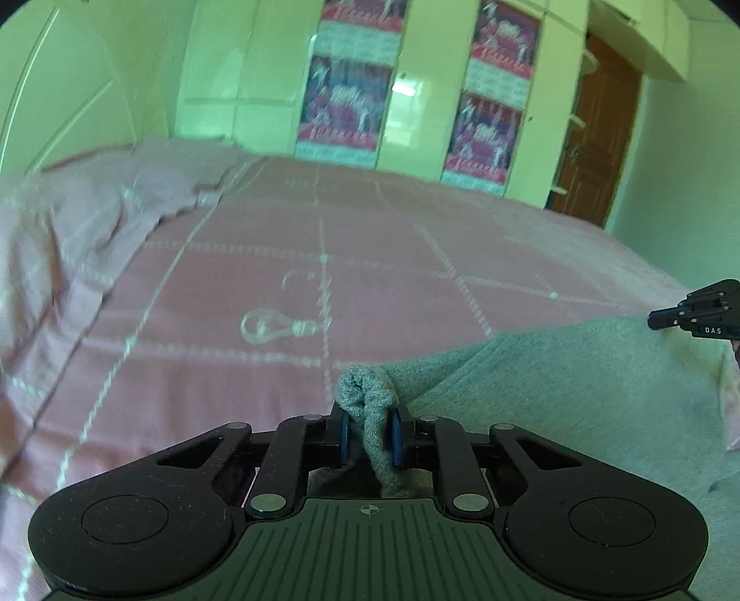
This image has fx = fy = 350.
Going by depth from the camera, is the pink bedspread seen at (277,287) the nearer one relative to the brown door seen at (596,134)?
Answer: Yep.
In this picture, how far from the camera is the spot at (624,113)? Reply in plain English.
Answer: Looks like 1905 millimeters.
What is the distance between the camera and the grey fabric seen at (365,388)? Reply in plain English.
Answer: Estimated at 133 millimeters.
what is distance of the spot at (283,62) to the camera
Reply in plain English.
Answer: I'd estimate 1216 millimeters.
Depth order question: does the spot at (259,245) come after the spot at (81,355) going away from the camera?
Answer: Yep.
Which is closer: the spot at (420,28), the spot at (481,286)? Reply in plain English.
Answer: The spot at (481,286) is closest.
